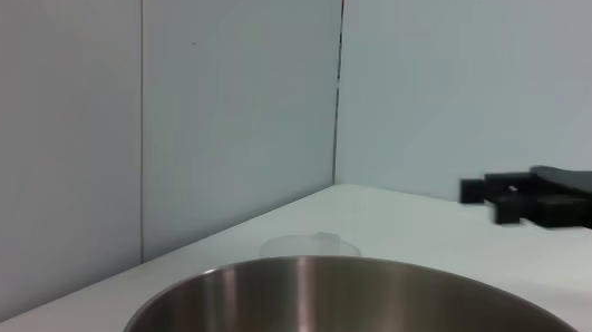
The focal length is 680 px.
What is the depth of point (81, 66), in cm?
57.3
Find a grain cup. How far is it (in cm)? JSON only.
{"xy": [309, 245], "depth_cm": 72.2}
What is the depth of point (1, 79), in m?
0.510
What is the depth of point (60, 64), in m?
0.553
